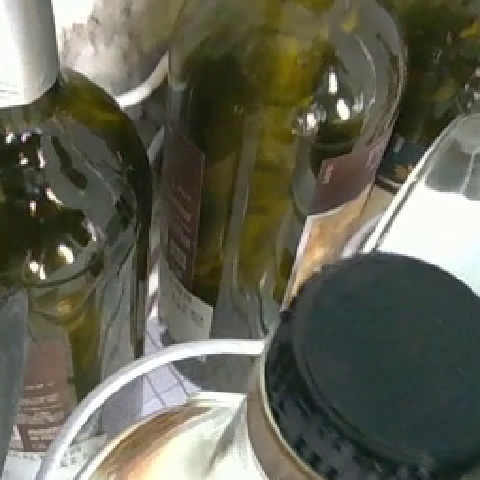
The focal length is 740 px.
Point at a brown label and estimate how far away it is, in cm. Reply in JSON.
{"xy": [48, 400], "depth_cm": 21.9}
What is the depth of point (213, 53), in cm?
21.2
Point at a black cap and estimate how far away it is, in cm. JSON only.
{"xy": [386, 368], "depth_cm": 8.3}
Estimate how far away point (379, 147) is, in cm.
23.2
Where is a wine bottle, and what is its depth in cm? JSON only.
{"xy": [10, 170], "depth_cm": 16.5}
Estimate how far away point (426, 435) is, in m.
0.079
